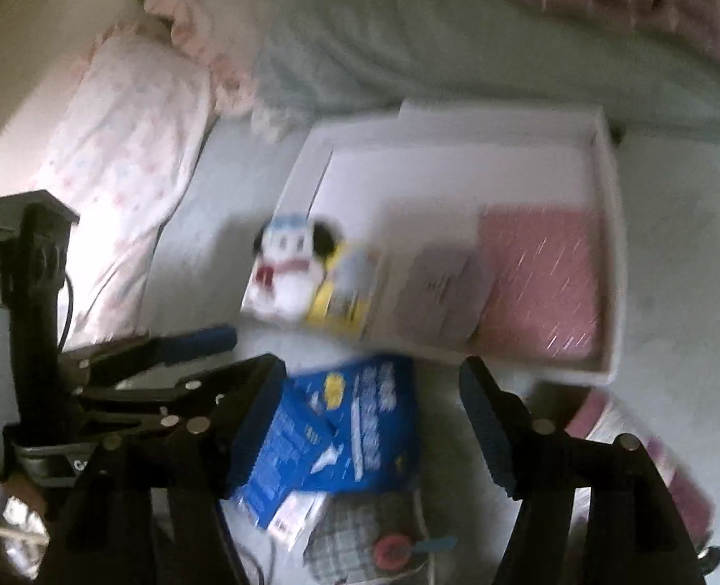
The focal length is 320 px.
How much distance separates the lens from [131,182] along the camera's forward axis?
406mm

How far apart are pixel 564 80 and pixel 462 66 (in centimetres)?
9.3

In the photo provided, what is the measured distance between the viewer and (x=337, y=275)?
0.240m

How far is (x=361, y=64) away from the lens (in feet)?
0.869

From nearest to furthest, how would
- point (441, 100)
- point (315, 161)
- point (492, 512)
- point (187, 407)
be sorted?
point (187, 407) → point (492, 512) → point (441, 100) → point (315, 161)

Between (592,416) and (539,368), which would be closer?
(592,416)

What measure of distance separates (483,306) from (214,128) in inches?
23.61

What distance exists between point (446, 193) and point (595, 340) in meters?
0.159

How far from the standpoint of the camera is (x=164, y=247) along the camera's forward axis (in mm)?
433

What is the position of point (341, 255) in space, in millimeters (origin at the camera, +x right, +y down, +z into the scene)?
(-14, -28, 245)

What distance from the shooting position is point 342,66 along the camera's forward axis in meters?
0.274

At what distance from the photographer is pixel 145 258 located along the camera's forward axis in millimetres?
423

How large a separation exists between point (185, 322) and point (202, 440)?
321 millimetres

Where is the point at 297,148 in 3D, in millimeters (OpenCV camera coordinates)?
(-79, -178, 364)

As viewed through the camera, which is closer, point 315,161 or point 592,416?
point 592,416

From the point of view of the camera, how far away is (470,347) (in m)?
0.176

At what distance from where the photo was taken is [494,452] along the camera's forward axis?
0.258 ft

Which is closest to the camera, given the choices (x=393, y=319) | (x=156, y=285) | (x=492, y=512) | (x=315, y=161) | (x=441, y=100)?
(x=492, y=512)

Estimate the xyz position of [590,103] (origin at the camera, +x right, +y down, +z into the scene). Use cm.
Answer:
(19.7, -16.0, 18.4)

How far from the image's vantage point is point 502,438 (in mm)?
74

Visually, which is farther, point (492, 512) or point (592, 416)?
point (492, 512)

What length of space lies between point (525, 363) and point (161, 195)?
546 millimetres

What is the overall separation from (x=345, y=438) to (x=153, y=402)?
5.10 inches
